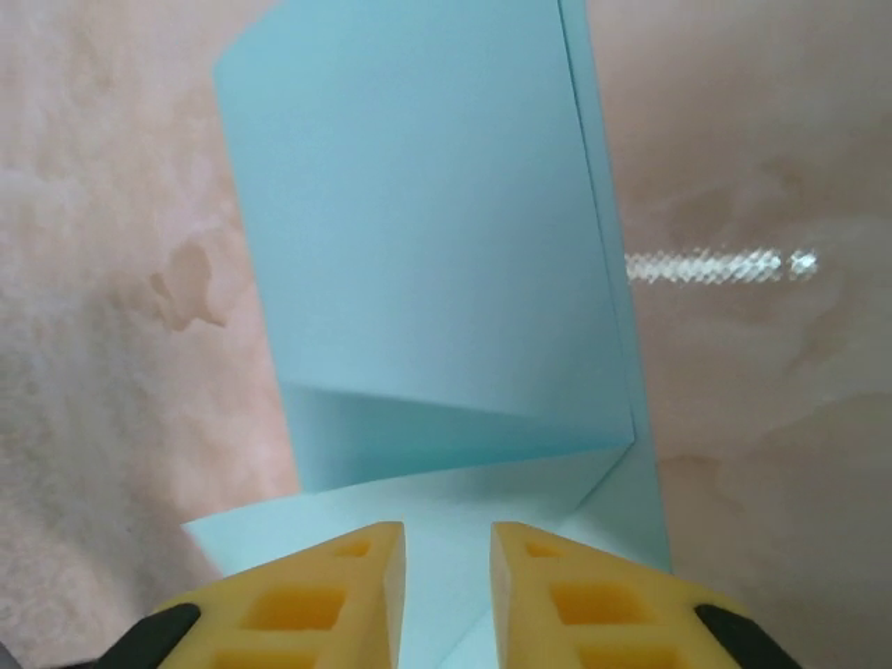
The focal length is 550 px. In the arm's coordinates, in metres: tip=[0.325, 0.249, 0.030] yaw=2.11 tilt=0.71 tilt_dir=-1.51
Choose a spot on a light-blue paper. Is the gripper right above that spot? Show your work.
Light-blue paper: pixel (416, 142)
Spot straight below the gripper: (515, 502)
Error right in the picture ≈ -0.023 m
Error up in the picture ≈ 0.072 m
Picture right, in the arm's axes = (cos(yaw), sin(yaw)) = (cos(2.11), sin(2.11)) = (-0.513, 0.858)
Picture up, in the arm's axes = (-sin(yaw), cos(yaw)) = (-0.858, -0.513)
Move = error right × picture right + error up × picture up = -0.023 × (-0.513, 0.858) + 0.072 × (-0.858, -0.513) = (-0.050, -0.057) m
Goal = tip + move = (0.325, 0.249) + (-0.050, -0.057) = (0.275, 0.192) m
Length of the move = √((-0.050)² + (-0.057)²) = 0.076 m
Lined up (within 0.02 m)? 0.076 ≥ 0.02, so no
